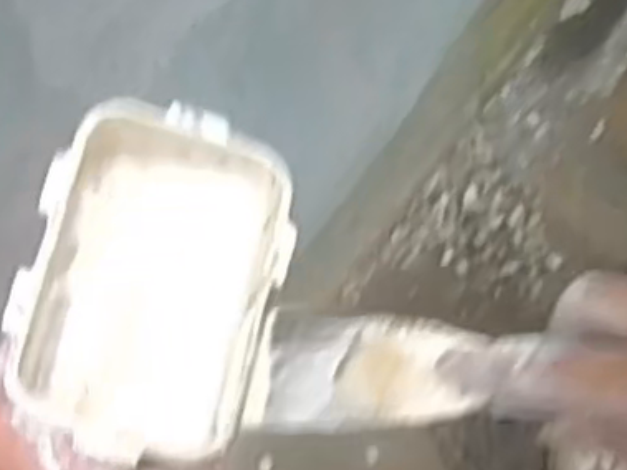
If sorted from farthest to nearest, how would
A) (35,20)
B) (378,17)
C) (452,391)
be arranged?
(378,17)
(35,20)
(452,391)

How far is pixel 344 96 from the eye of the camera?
105.8 centimetres

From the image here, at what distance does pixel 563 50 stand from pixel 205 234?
128.9 cm

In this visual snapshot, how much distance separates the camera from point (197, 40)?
27.55 inches

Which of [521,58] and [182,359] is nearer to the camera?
[182,359]

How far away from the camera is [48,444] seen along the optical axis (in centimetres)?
41.7

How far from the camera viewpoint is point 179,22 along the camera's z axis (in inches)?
26.09

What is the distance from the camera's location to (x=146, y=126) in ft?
1.54

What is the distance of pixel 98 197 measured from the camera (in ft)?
1.61

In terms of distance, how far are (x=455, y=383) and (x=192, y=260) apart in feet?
0.47

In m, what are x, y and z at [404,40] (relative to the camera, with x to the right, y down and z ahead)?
(0.091, -0.197, 1.117)

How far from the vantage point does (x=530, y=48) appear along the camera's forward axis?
1.66m

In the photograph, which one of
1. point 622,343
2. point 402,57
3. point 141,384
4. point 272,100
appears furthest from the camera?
point 402,57

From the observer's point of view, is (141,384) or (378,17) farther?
(378,17)

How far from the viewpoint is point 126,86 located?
64.5 centimetres

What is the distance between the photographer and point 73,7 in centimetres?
54.7

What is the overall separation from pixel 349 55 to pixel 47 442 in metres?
0.65

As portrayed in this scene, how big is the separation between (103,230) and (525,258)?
1.15 m

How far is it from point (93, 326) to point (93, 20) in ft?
0.60

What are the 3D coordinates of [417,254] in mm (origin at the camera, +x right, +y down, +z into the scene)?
(148, 27, 1572)

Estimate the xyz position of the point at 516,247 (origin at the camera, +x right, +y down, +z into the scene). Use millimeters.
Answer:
(287, 18, 1573)

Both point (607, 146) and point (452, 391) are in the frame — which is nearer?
point (452, 391)

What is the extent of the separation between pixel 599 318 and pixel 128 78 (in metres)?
0.36
